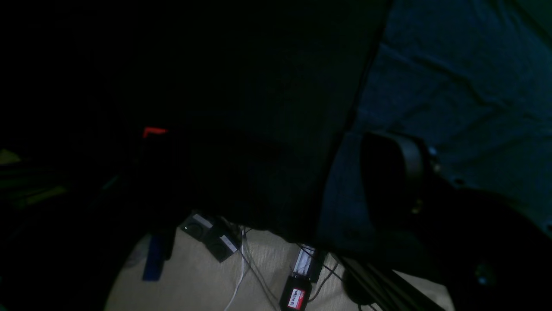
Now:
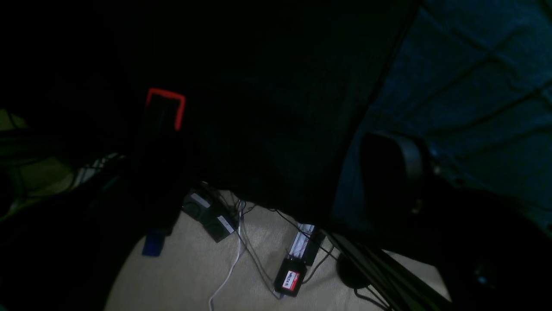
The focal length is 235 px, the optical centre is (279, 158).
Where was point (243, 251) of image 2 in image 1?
[247, 270]
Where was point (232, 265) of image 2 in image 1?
[236, 285]
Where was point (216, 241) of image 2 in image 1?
[220, 261]
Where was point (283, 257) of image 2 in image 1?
[288, 275]
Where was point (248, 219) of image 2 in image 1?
[250, 237]
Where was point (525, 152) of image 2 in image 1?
[500, 164]
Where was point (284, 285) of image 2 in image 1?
[290, 304]
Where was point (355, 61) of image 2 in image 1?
[329, 92]
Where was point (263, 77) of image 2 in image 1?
[247, 112]
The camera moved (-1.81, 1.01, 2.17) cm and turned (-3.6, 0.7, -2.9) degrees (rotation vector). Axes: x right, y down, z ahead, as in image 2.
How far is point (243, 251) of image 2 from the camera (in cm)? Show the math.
Same point in image 1: (247, 270)
Lens distortion: small
With the camera's turn undone = (247, 270) rotated by (3.6, -0.7, 2.9) degrees = (240, 251)
Shift in x = 240 - 243 = -3 px, too small to triangulate
Depth by eye: about 97.7 cm
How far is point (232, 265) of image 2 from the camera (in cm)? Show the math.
Same point in image 1: (236, 285)
Lens distortion: small
With the camera's turn undone = (236, 285) rotated by (3.6, -0.7, 2.9) degrees = (229, 264)
Shift in x = 229 - 232 = -3 px, too small to triangulate
Depth by eye: about 97.5 cm
